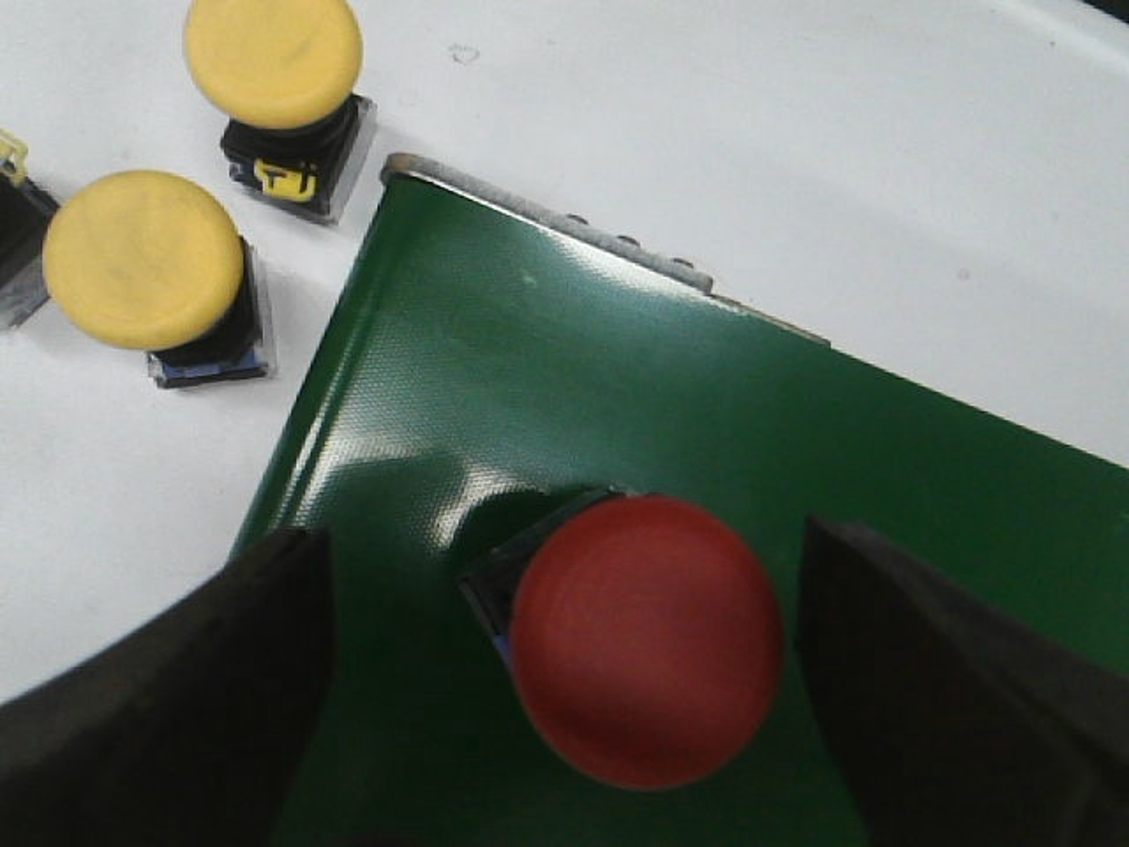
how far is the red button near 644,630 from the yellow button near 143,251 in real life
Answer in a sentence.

From the yellow button near 143,251 to the red button near 644,630 it is 13.2 cm.

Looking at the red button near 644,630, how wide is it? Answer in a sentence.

The real-world width of the red button near 644,630 is close to 3.6 cm.

